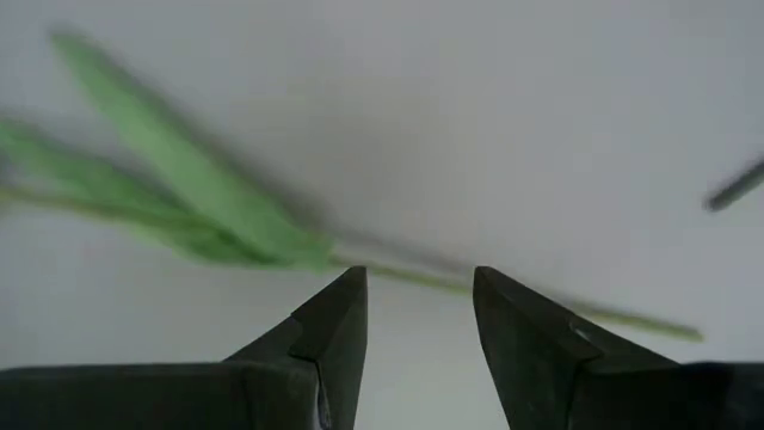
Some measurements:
Question: Checking alignment: is the stem at <411, 277> within 50 mm of the gripper's pointing line? (Y/N)
Answer: Y

Question: To line the gripper up with the leaves at <204, 196> along the image's horizontal axis, should it move left or right?
Answer: left

Question: Is advancing the gripper 90 mm enough to take its fingertips past the stem at <411, 277>? (Y/N)
Answer: Y

Question: Would a 49 mm advance along the gripper axis move the fingertips beyond the level of the leaves at <204, 196>? (Y/N)
Answer: Y

